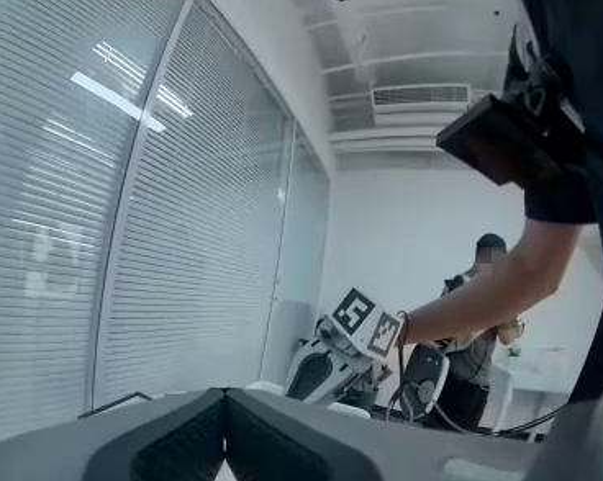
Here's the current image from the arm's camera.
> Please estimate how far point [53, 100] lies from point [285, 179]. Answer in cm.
About 138 cm, straight-line.
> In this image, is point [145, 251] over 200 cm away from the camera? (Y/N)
N
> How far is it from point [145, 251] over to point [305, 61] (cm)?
That's roughly 216 cm.
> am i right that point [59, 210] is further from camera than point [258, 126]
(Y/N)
N
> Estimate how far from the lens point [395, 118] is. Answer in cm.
Looks like 232 cm.
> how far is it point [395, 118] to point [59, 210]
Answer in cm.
Close to 264 cm.
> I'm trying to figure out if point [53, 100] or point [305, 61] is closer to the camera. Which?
Point [53, 100] is closest.
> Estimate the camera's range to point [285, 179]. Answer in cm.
It's roughly 167 cm from the lens.
